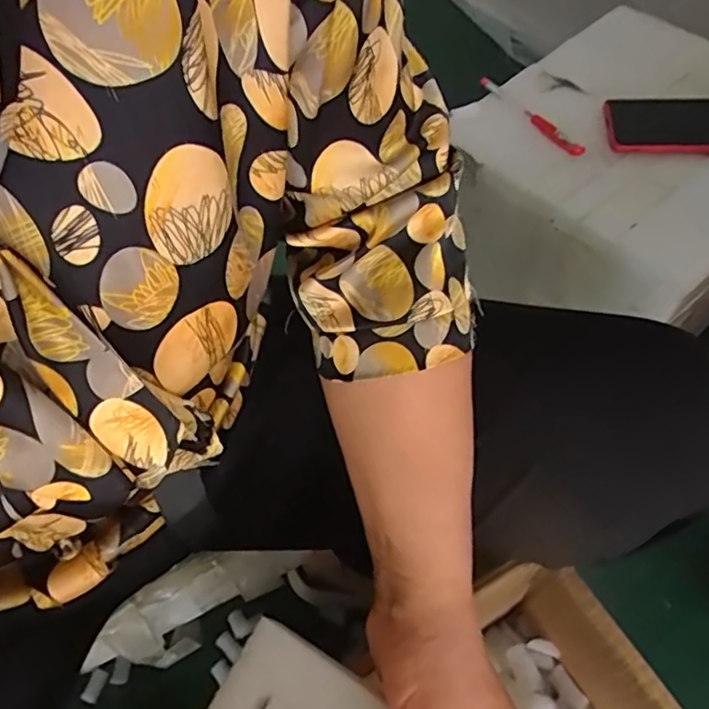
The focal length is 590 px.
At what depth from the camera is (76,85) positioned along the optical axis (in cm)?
17.2

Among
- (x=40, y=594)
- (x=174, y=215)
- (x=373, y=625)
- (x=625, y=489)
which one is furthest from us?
(x=625, y=489)

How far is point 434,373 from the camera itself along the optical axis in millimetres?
319

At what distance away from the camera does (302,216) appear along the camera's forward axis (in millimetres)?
310

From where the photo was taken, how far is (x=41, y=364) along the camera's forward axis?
7.84 inches

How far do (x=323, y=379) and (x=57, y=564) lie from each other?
0.166 meters

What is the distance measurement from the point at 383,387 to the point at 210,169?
0.513 feet

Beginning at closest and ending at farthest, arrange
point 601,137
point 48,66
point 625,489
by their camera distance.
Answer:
point 48,66 → point 625,489 → point 601,137

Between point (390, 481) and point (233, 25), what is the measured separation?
223 mm

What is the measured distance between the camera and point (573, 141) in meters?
0.607

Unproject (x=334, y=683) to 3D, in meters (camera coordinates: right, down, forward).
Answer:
(-0.011, 0.171, 0.315)

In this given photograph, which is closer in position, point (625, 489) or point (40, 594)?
point (40, 594)

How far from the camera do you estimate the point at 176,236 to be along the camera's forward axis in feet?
0.684

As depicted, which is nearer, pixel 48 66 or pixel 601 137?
pixel 48 66

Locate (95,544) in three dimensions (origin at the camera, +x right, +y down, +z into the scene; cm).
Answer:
(-12.9, 9.5, 29.9)

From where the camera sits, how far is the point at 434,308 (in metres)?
0.315

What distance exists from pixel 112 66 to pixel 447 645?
277mm

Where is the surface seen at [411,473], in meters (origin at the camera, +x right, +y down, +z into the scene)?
(0.030, 0.061, 0.311)

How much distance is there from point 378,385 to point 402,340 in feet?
0.093

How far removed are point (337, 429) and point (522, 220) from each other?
0.335 meters

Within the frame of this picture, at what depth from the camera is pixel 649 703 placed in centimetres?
33.7

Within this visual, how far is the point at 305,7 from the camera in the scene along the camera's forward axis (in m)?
0.199

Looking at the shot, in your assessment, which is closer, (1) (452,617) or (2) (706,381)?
(1) (452,617)
